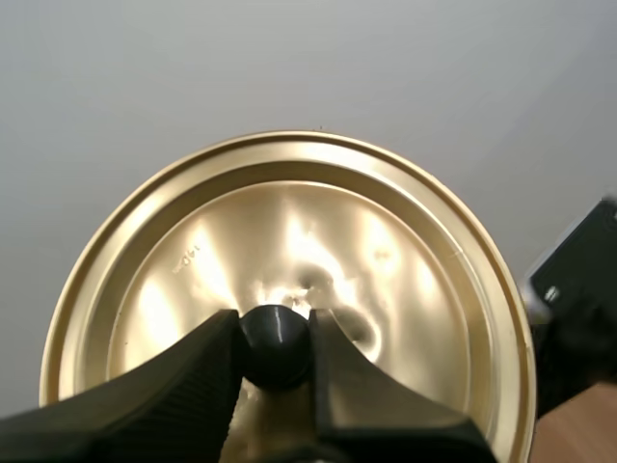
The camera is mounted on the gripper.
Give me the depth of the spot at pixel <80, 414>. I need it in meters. 0.059 meters
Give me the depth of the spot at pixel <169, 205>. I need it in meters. 0.150 meters
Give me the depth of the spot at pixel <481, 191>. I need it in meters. 0.515 meters
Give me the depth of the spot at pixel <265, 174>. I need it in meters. 0.156 meters
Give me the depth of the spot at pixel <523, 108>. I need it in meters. 0.481 meters
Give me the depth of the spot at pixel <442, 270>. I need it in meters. 0.145 meters
